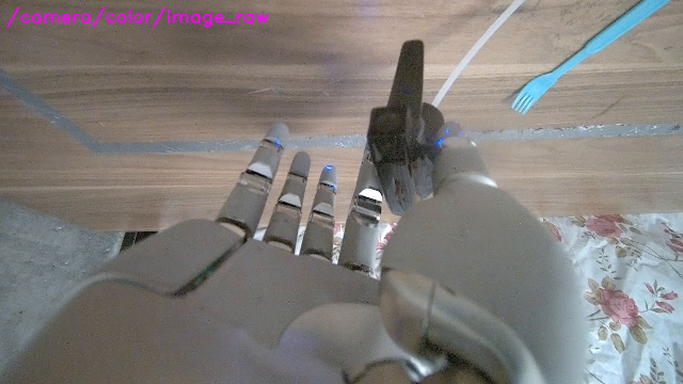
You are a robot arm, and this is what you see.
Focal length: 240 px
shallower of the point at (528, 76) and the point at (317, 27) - the point at (317, 27)
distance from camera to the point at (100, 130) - 23.2 centimetres
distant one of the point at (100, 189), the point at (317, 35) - the point at (100, 189)
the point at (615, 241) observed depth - 48.1 centimetres
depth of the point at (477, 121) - 24.6 centimetres
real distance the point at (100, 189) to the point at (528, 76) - 51.0 centimetres
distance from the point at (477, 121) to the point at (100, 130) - 37.5 centimetres
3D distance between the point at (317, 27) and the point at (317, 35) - 0.5 centimetres
